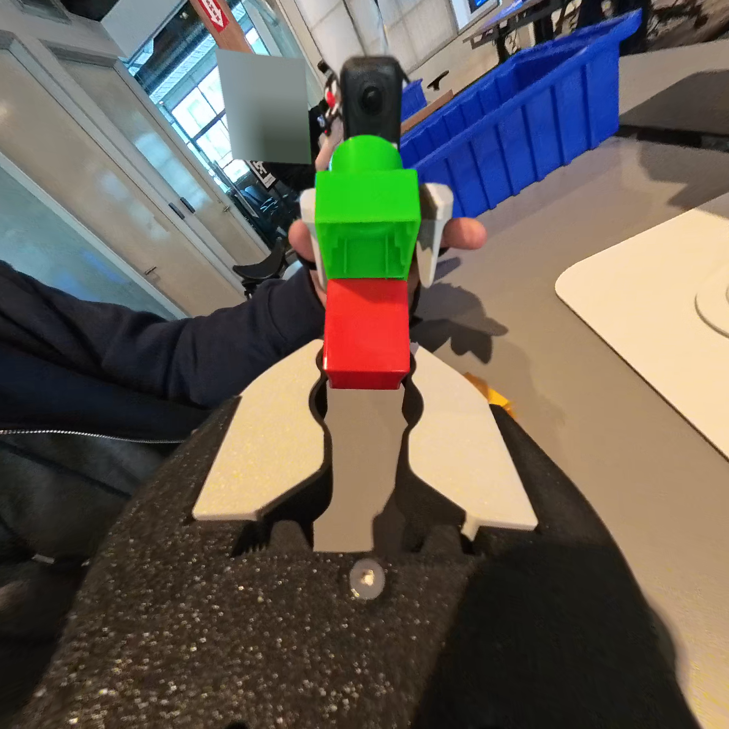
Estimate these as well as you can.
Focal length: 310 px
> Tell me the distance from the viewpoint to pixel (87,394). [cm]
It's 30.6 cm away.
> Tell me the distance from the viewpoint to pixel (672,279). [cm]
It's 20.4 cm away.
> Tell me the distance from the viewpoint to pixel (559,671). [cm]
It's 4.1 cm away.
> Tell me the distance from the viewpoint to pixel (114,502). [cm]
It's 30.1 cm away.
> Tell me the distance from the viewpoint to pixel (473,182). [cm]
It's 39.2 cm away.
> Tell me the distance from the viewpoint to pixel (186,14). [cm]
It's 316.3 cm away.
